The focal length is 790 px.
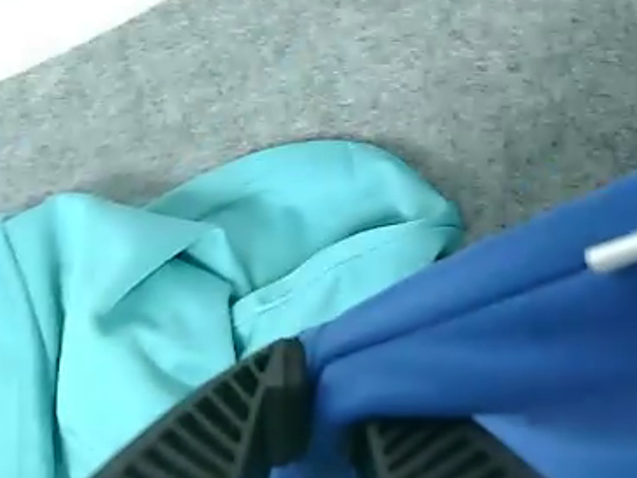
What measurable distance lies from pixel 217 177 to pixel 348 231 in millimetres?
69

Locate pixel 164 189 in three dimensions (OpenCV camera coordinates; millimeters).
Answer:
(-70, -23, 365)

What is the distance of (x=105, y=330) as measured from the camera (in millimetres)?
289

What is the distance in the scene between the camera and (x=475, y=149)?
32.5 cm

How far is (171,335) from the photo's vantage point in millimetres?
292

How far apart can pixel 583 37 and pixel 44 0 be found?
24.5cm

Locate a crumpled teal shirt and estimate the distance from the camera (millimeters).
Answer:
(150, 304), 296 millimeters

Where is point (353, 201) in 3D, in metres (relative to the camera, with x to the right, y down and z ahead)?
(0.014, -0.015, 0.316)

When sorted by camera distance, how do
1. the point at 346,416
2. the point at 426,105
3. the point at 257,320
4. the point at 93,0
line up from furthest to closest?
1. the point at 93,0
2. the point at 426,105
3. the point at 257,320
4. the point at 346,416

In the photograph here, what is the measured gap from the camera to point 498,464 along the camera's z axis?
10.1 cm

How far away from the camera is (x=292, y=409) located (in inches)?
4.66

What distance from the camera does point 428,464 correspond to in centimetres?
10.4

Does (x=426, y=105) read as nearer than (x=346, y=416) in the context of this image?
No

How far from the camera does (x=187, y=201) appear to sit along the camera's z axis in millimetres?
350

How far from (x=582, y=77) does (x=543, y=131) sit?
0.090ft

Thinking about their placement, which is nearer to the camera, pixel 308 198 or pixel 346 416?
pixel 346 416

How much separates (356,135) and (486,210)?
0.220 feet

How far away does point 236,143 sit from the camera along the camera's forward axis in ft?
1.183
